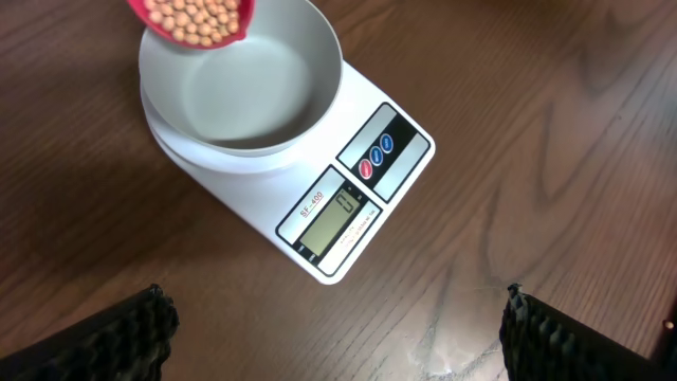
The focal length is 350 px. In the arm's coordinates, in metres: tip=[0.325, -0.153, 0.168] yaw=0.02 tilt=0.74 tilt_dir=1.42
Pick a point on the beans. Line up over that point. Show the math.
Beans: pixel (196, 19)
Spot straight below the gripper: (304, 295)
Gap right in the image ≈ -0.074 m
Gap up in the image ≈ 0.157 m
Image right, in the arm's axes = (cos(yaw), sin(yaw)) = (cos(0.02), sin(0.02)) = (1.000, 0.020)
Image up, in the arm's axes = (-sin(yaw), cos(yaw)) = (-0.020, 1.000)
Move = gap right · image right + gap up · image up = -0.074 · (1.000, 0.020) + 0.157 · (-0.020, 1.000) = (-0.077, 0.156) m
Goal = tip + move = (0.325, -0.153) + (-0.077, 0.156) = (0.248, 0.003) m
Distance to move = √((-0.077)² + 0.156²) = 0.174 m
Lined up already (within 0.02 m)? 0.174 ≥ 0.02, so no
